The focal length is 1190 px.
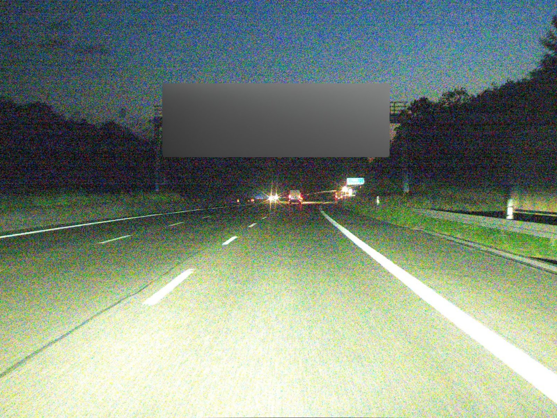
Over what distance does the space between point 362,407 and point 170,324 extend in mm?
5447

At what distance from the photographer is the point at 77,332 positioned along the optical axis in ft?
42.2

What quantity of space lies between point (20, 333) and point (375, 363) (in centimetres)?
409

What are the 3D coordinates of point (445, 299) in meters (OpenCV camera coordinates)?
(2.40, 1.29, 17.09)

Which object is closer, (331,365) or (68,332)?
(331,365)

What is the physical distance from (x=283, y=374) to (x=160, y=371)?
3.48ft

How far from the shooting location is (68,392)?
9045 mm

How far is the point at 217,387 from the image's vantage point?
30.6 ft

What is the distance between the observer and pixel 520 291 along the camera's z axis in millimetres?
18562

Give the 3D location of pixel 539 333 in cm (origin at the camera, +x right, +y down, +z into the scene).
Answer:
(286, 136, 1308)

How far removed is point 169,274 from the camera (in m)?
21.4

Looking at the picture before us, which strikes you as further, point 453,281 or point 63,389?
point 453,281

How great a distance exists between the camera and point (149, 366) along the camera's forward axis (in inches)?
408

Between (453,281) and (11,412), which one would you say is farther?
(453,281)

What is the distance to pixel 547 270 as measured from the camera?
2369 centimetres

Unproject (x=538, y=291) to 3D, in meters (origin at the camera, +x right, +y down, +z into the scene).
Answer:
(4.05, 1.27, 18.54)

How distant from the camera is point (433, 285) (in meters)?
19.4

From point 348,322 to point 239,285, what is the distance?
17.2ft

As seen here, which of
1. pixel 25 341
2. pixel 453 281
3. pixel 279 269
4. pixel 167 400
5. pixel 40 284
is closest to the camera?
pixel 167 400

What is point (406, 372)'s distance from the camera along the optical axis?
1015 centimetres

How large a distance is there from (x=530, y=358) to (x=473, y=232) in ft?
90.3

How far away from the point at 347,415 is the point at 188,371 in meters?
2.30

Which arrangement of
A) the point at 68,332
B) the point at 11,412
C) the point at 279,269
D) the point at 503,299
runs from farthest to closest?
1. the point at 279,269
2. the point at 503,299
3. the point at 68,332
4. the point at 11,412
